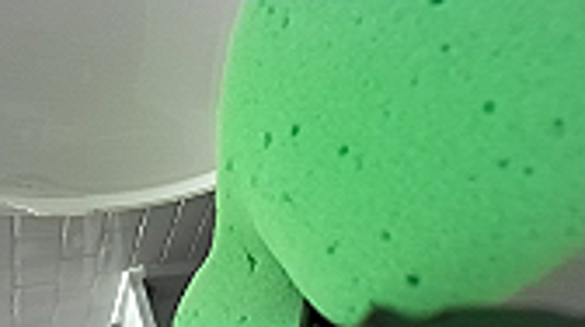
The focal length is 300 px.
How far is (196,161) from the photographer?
0.340 m

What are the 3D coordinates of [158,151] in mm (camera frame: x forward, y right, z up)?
(322, -133, 16)

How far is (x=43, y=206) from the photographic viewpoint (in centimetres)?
28.3

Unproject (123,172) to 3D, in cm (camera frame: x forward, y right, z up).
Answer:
(31.4, -16.6, -0.6)

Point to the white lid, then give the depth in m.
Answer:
[106,106], 0.291 m

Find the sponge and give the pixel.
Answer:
[391, 158]

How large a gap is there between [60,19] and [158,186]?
17.3 centimetres

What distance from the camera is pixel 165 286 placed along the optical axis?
0.877 m

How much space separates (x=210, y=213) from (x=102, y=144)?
22.97 inches

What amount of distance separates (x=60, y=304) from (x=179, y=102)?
0.783 metres

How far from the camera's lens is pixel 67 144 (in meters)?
0.287

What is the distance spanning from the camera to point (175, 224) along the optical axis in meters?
0.835

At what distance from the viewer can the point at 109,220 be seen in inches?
28.17

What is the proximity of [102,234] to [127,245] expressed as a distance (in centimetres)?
7.8

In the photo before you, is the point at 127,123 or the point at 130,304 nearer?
the point at 127,123

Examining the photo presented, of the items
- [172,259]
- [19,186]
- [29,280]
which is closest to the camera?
[19,186]

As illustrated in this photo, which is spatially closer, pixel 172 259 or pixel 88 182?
pixel 88 182

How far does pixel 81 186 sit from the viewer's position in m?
0.301

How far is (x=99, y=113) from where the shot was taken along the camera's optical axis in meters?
0.290
